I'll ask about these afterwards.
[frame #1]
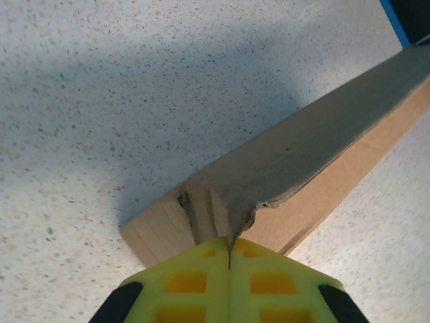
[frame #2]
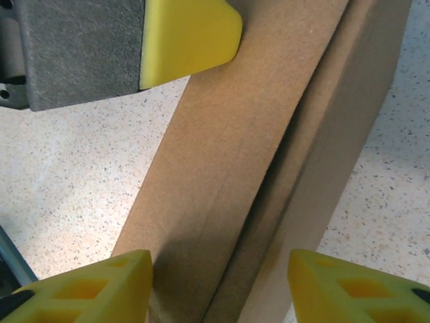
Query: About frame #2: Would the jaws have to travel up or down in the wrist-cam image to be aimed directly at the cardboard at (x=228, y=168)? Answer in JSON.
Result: {"value": "up"}
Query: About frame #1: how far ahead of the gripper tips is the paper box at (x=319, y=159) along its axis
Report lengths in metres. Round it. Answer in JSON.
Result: {"value_m": 0.04}
